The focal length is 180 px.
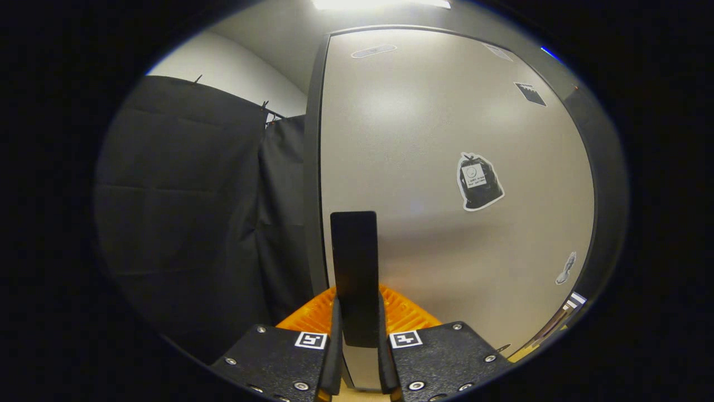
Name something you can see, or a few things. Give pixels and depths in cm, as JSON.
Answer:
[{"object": "cabinet door", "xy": [446, 167], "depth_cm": 14.1}, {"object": "black handle", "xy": [354, 268], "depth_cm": 11.4}]

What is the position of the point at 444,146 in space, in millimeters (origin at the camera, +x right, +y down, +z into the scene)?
(79, -60, 141)

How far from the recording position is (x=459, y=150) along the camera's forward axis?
13.8 centimetres

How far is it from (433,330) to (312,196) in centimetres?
15.4

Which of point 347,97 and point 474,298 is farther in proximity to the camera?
point 347,97

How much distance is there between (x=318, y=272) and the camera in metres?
0.161

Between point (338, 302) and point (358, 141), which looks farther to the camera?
point (358, 141)

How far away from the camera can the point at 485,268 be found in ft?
0.416

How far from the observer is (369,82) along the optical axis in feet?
0.538

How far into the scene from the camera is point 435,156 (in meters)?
0.143

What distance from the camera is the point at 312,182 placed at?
168 millimetres

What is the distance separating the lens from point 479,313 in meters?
0.124

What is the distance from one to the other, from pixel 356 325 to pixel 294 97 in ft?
9.806

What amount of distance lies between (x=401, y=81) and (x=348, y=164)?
0.429ft

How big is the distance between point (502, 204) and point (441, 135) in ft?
0.303

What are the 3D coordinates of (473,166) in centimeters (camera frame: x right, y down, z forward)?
(10.5, -4.0, 13.4)

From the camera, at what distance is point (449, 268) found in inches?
5.34

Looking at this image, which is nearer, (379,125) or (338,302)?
(338,302)
